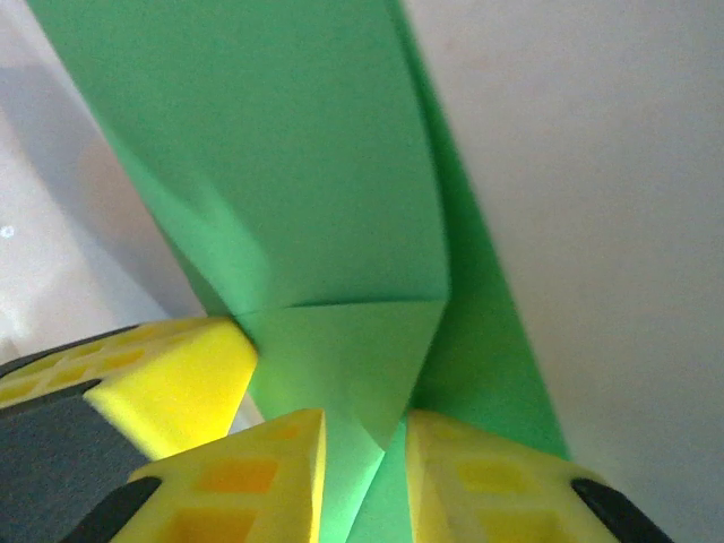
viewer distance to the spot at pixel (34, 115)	156 millimetres.
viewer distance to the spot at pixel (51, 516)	93 millimetres.
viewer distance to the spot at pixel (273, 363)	124 millimetres.
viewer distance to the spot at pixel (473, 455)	71 millimetres.
